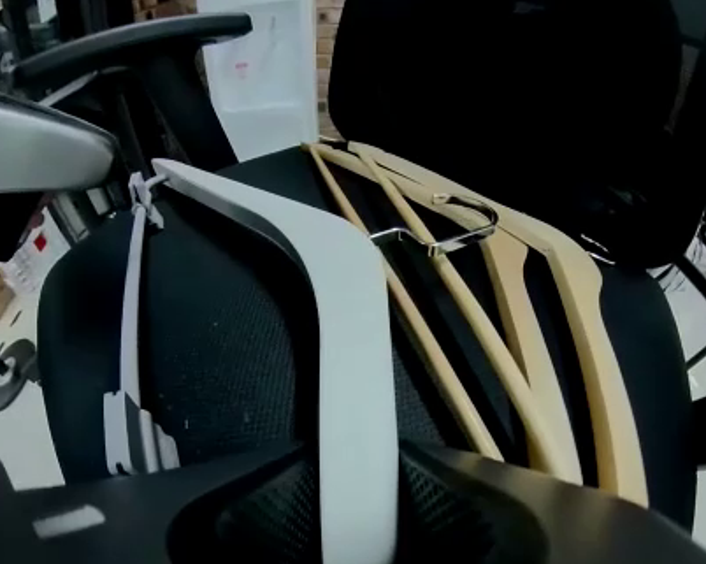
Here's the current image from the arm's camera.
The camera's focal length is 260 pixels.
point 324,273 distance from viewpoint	12 cm
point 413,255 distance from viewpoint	16 cm
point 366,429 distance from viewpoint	8 cm
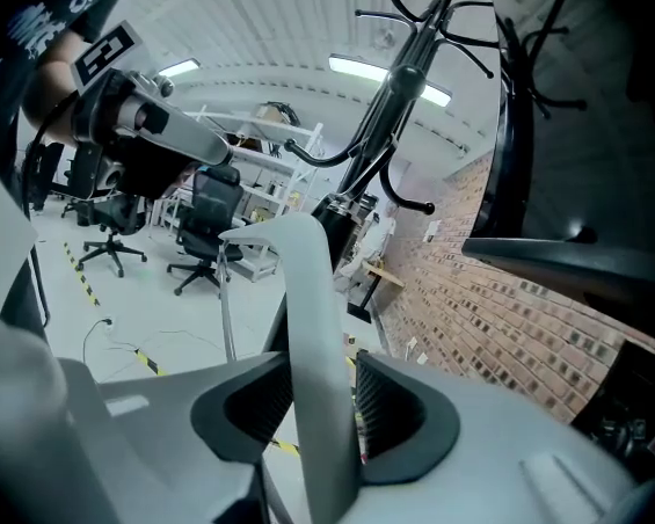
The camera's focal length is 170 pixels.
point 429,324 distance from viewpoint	123 cm
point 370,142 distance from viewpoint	18 cm
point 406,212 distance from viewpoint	305 cm
